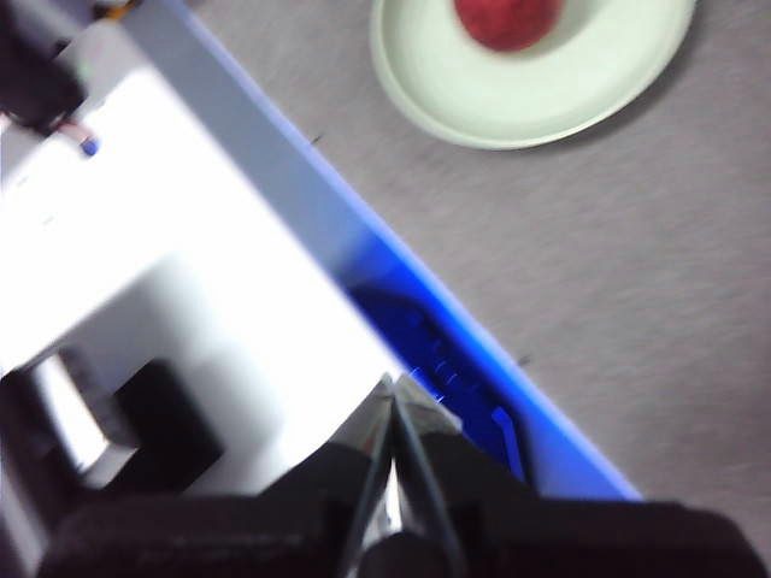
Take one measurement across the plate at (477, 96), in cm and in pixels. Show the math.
Real size ≈ 18.2 cm
Edges: (378, 74), (658, 74)
Size in pixels = 658 - 378 = 280 px
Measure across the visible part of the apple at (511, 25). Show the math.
Real size ≈ 5.7 cm
Edges: (464, 25), (553, 25)
Size in pixels = 553 - 464 = 89 px
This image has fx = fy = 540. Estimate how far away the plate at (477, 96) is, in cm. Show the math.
Depth = focal length × real size / size in pixels = 540 × 18.2 / 280 = 35.1 cm
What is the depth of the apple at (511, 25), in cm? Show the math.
Depth = focal length × real size / size in pixels = 540 × 5.7 / 89 = 34.6 cm
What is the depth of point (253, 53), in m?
0.425
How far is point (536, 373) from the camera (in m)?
0.331
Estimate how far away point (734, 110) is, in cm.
32.9
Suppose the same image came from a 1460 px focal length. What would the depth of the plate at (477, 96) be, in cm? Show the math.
Depth = focal length × real size / size in pixels = 1460 × 18.2 / 280 = 94.9 cm
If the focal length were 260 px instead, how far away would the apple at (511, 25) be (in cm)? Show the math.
Depth = focal length × real size / size in pixels = 260 × 5.7 / 89 = 16.7 cm
